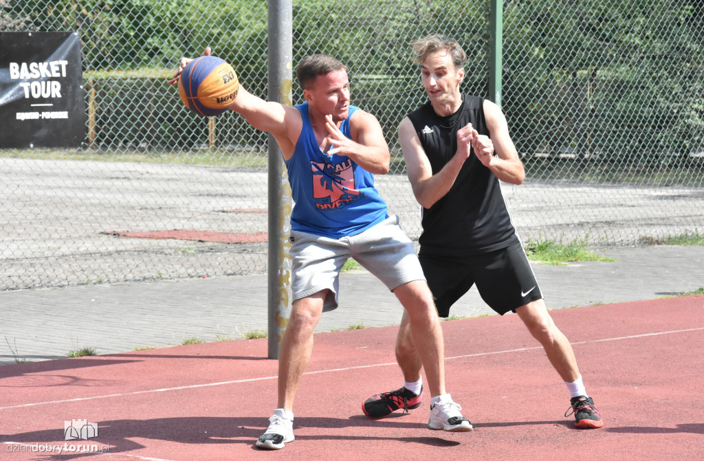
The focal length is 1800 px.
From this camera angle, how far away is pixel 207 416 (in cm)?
997

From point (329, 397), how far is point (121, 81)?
46.5 feet

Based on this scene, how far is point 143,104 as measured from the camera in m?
38.7

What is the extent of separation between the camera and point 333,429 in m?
9.47

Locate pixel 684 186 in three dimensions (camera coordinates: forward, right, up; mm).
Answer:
(31547, 5819, 770)

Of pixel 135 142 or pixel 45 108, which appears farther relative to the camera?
pixel 135 142

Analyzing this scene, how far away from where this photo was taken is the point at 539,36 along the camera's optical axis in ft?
92.3

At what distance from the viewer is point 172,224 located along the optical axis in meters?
27.5

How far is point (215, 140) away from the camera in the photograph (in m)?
31.1

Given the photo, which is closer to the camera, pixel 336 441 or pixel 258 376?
pixel 336 441

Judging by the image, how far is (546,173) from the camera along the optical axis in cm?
3147

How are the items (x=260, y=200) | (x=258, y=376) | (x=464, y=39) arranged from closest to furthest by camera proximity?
(x=258, y=376), (x=464, y=39), (x=260, y=200)

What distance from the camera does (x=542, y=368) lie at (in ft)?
39.2

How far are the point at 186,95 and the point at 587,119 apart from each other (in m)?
21.6

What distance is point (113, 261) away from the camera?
68.0 feet

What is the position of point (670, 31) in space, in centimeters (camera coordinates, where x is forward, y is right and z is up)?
(2656, 470, 293)

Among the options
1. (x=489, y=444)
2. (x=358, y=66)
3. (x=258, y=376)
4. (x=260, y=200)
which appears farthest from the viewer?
(x=260, y=200)

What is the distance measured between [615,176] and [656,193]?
523cm

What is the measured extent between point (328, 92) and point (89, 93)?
12.0m

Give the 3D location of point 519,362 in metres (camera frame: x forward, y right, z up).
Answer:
(12.32, 1.14, -0.90)

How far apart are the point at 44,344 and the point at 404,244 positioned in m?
4.90

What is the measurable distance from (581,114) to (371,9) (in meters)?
7.08

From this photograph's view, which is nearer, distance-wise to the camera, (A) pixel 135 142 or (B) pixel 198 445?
(B) pixel 198 445
